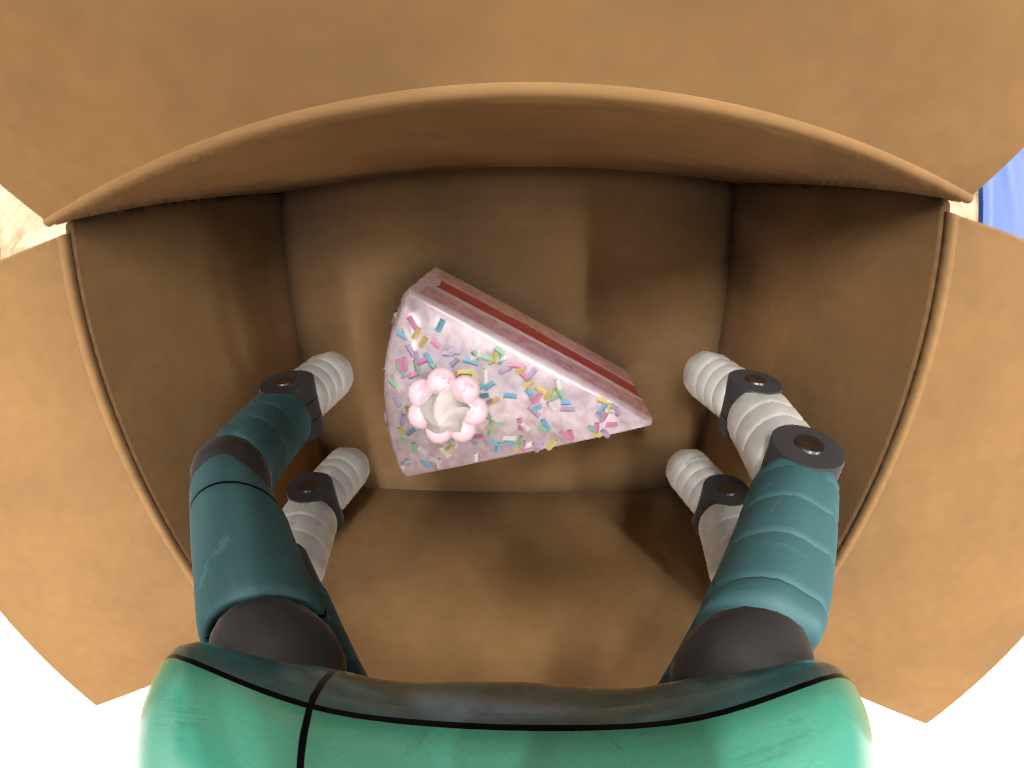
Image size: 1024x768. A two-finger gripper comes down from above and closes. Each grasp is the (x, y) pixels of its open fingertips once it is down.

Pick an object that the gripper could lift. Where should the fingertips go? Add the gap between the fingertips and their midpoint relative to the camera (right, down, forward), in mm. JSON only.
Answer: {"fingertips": [[379, 401], [620, 350]], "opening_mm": 90, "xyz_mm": [-6, -2, 147]}

